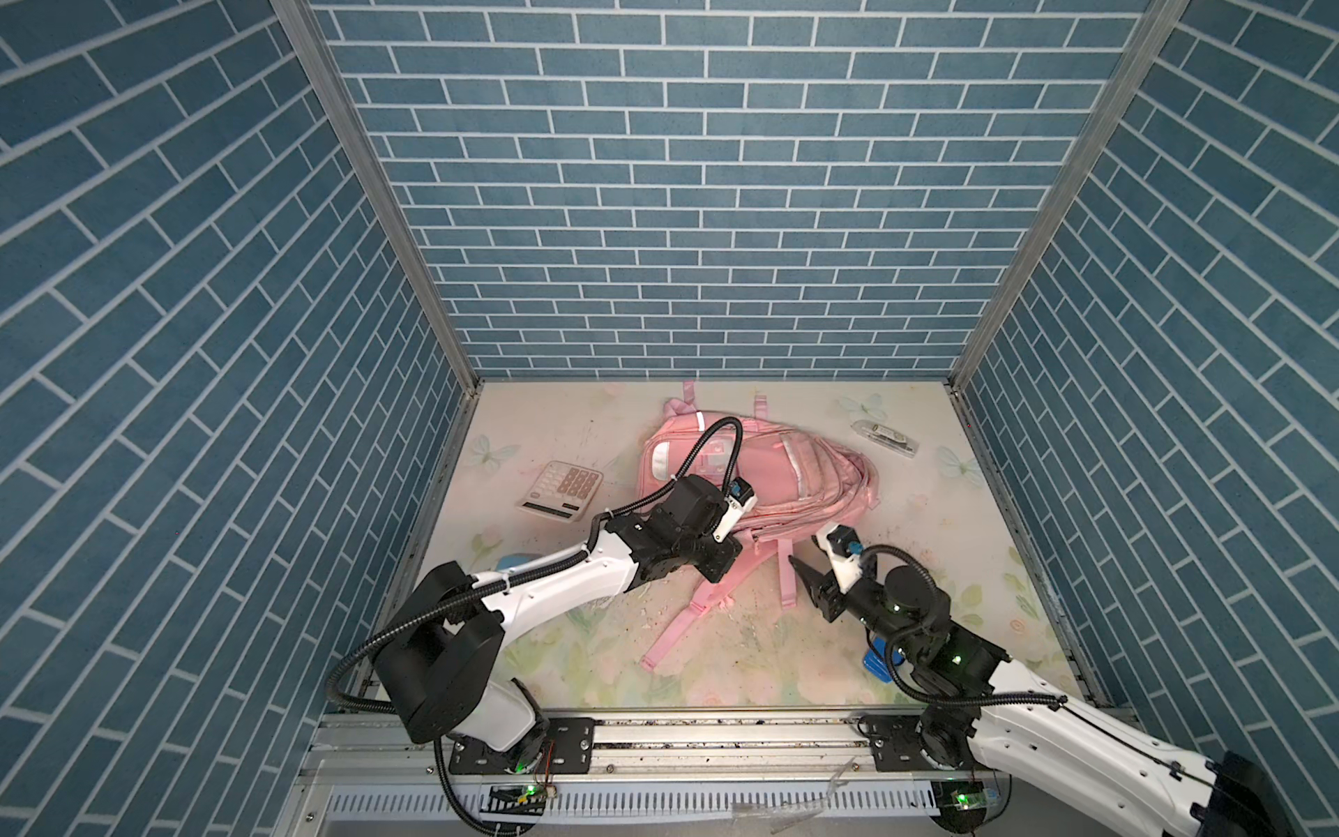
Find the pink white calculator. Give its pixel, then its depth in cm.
(561, 490), 101.1 cm
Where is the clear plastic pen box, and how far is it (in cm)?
(892, 439), 111.4 cm
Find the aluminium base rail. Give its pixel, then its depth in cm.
(628, 752), 75.5 cm
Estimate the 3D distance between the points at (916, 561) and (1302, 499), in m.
0.437
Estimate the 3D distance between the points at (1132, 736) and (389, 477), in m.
1.109
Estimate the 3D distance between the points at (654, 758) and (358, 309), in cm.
85.7
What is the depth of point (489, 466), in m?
1.078
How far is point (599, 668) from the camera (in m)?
0.827
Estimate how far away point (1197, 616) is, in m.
0.680
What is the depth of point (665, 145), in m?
0.857
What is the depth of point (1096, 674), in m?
0.863
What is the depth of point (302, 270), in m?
0.736
